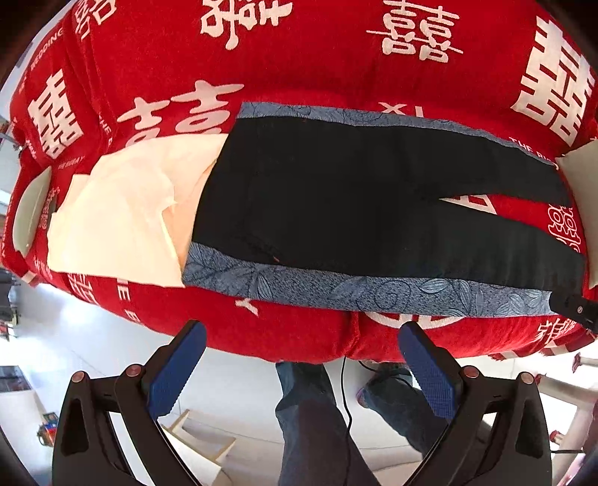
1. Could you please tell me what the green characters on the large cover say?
The characters on the cover are actually white or cream rather than green, and several are the Chinese "double happiness" symbol.
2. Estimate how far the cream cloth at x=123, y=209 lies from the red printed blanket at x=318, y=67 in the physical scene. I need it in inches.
~18.2 inches
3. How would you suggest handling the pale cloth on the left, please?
Grip an edge gently and lift slowly.
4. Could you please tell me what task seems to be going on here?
Clothes or cloths appear to be being laid out, perhaps for folding.
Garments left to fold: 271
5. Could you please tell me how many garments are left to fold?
271 garments
